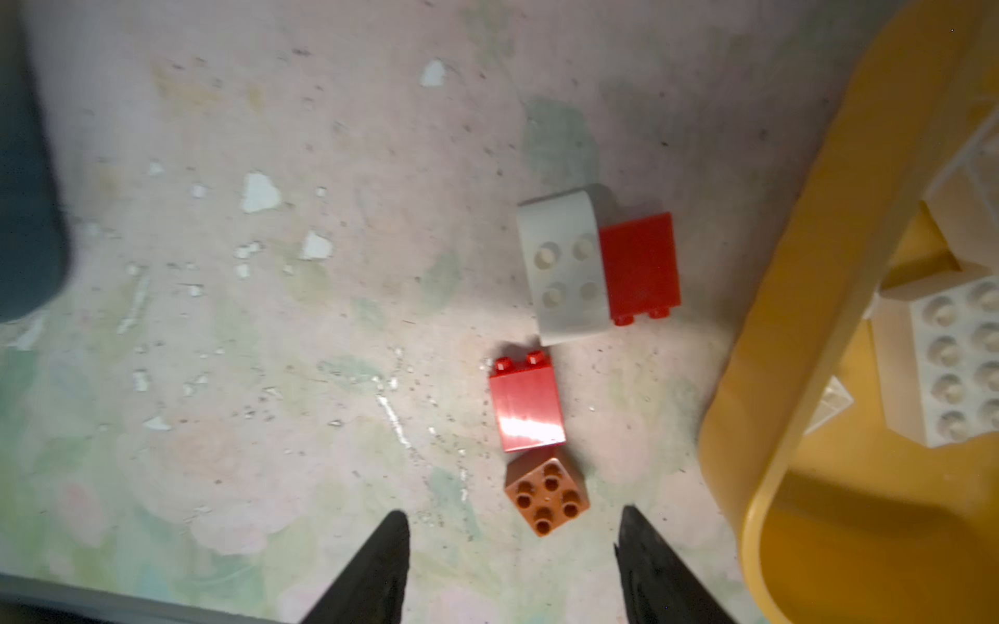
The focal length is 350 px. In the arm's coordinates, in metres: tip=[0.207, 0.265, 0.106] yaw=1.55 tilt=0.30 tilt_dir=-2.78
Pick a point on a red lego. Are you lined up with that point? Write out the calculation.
Red lego: at (522, 382)
Going straight down, the gripper lands at: (521, 407)
Error right in the image ≈ 0.001 m
Error up in the image ≈ 0.012 m
Image right, in the arm's axes = (cos(yaw), sin(yaw)) = (cos(1.55), sin(1.55)) = (0.021, 1.000)
Image up, in the arm's axes = (-sin(yaw), cos(yaw)) = (-1.000, 0.021)
Move = error right × image right + error up × image up = 0.001 × (0.021, 1.000) + 0.012 × (-1.000, 0.021) = (-0.012, 0.001) m
New position = tip + move = (0.207, 0.265) + (-0.012, 0.001) = (0.195, 0.266) m
Distance to move = √((-0.012)² + 0.001²) = 0.012 m
Lined up (within 0.02 m)? 0.012 < 0.02, so yes
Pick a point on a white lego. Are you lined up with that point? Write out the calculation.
White lego: at (560, 235)
Going straight down, the gripper lands at: (521, 407)
Error right in the image ≈ 0.016 m
Error up in the image ≈ 0.074 m
Image right, in the arm's axes = (cos(yaw), sin(yaw)) = (cos(1.55), sin(1.55)) = (0.021, 1.000)
Image up, in the arm's axes = (-sin(yaw), cos(yaw)) = (-1.000, 0.021)
Move = error right × image right + error up × image up = 0.016 × (0.021, 1.000) + 0.074 × (-1.000, 0.021) = (-0.074, 0.018) m
New position = tip + move = (0.207, 0.265) + (-0.074, 0.018) = (0.133, 0.283) m
Distance to move = √((-0.074)² + 0.018²) = 0.076 m
Lined up (within 0.02 m)? 0.076 ≥ 0.02, so no
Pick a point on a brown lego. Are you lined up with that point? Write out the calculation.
Brown lego: at (546, 488)
Going straight down, the gripper lands at: (521, 407)
Error right in the image ≈ 0.013 m
Error up in the image ≈ -0.035 m
Image right, in the arm's axes = (cos(yaw), sin(yaw)) = (cos(1.55), sin(1.55)) = (0.021, 1.000)
Image up, in the arm's axes = (-sin(yaw), cos(yaw)) = (-1.000, 0.021)
Move = error right × image right + error up × image up = 0.013 × (0.021, 1.000) + (-0.035) × (-1.000, 0.021) = (0.035, 0.012) m
New position = tip + move = (0.207, 0.265) + (0.035, 0.012) = (0.242, 0.277) m
Distance to move = √(0.035² + 0.012²) = 0.037 m
Lined up (within 0.02 m)? 0.037 ≥ 0.02, so no
